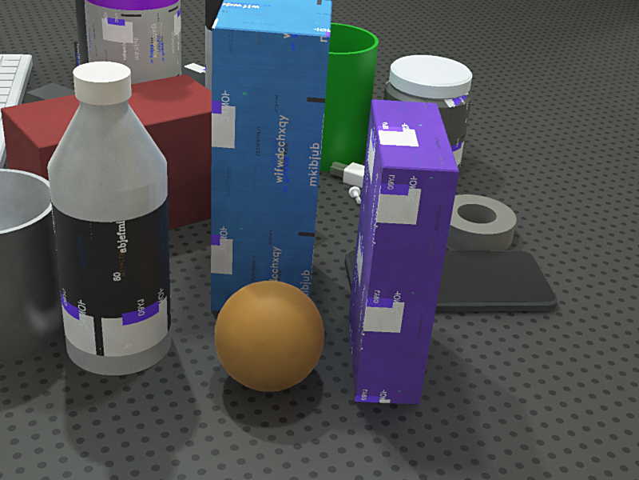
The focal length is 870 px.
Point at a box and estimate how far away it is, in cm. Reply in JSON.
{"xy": [266, 141], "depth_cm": 53.4}
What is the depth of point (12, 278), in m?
0.520
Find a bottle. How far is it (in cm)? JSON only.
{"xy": [111, 229], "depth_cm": 48.5}
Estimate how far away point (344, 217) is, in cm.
72.6
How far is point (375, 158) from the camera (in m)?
0.486
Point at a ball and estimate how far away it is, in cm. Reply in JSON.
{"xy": [269, 336], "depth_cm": 49.7}
